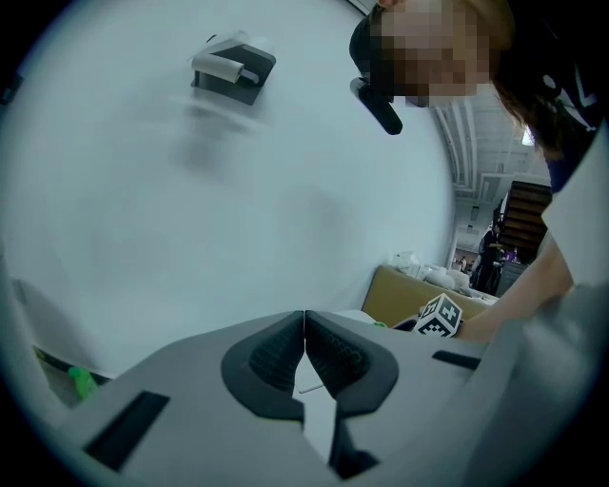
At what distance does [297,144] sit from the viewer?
0.37 meters

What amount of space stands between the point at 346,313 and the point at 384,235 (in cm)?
44.5

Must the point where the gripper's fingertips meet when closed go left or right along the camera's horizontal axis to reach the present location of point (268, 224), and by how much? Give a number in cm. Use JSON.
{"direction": "left", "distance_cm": 10.6}

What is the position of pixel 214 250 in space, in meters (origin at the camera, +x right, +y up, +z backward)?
(-0.224, -0.022, -0.322)

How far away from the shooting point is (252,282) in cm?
38.8

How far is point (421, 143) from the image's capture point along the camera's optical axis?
790 millimetres

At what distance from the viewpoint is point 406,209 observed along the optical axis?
2.515ft

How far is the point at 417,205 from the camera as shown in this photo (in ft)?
2.79

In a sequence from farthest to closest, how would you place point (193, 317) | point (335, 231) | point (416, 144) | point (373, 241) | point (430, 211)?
point (430, 211) > point (416, 144) > point (373, 241) > point (335, 231) > point (193, 317)

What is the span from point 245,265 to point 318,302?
324 mm

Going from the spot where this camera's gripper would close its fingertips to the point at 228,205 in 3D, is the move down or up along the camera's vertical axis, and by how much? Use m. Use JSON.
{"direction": "up", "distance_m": 0.141}

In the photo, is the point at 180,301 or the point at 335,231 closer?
the point at 180,301

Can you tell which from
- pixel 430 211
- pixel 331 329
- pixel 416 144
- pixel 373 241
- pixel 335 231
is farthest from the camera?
pixel 430 211

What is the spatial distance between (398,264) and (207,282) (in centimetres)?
85.3

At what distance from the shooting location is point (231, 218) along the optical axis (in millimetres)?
329

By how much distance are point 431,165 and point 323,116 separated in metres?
1.24

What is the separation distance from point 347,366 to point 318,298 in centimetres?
49.4

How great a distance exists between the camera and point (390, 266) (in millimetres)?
721

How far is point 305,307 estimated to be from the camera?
0.51 metres

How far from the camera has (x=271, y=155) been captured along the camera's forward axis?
0.34m

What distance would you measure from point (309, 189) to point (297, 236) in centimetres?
14.6

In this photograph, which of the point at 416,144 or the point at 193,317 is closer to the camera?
the point at 193,317

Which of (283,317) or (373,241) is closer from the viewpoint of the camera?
(283,317)

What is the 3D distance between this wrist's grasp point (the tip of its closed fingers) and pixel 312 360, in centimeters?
4.3

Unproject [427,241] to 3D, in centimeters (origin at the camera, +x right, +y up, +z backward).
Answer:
(116.4, 0.8, -112.6)

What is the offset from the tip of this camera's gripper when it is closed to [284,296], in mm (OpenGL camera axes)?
(-77, -125, -341)

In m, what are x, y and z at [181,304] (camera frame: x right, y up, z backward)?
(-0.329, -0.168, -0.294)
